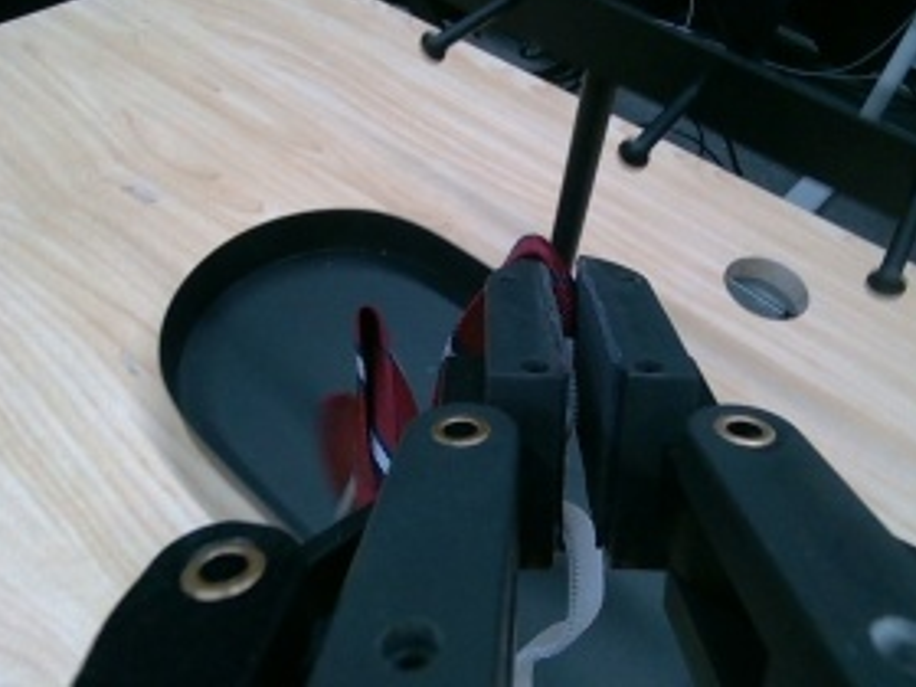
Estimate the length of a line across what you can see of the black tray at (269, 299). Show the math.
True size ≈ 14.7 cm
Edge pixels: (215, 453), (402, 221)
Size in pixels = √((402 − 215)² + (453 − 221)²) = 298 px
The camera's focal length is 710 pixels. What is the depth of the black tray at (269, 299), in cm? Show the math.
Depth = focal length × true size ÷ size in pixels = 710 × 14.7 ÷ 298 = 35.0 cm
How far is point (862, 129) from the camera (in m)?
0.186
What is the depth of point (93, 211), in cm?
40.1
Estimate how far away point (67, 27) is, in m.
0.521
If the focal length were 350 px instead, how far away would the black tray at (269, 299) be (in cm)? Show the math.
Depth = focal length × true size ÷ size in pixels = 350 × 14.7 ÷ 298 = 17.3 cm
